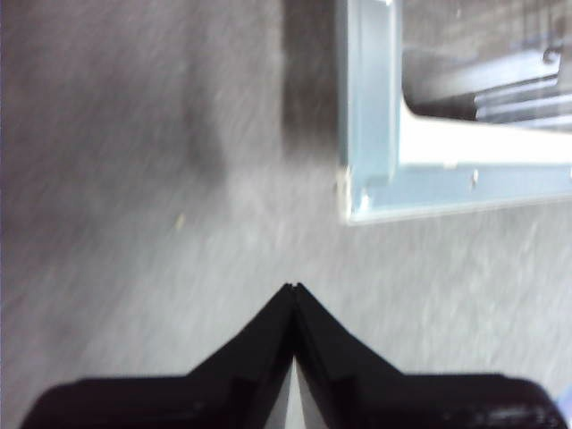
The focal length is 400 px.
(1) Tell me how far into the scene the surface at column 83, row 205 sits, measured from the camera.
Solution: Roughly 143 mm from the viewpoint.
(2) From the camera, how far is the surface at column 49, row 326?
Solution: That's 141 mm.
(3) which of the surface at column 17, row 407 and the surface at column 131, row 413 does the camera see from farther away
Solution: Looks like the surface at column 17, row 407.
(4) Distance of the surface at column 77, row 239 from camera < 200 mm? Yes or no?
Solution: yes
(5) What's the depth to the surface at column 197, row 77?
Solution: About 163 mm.
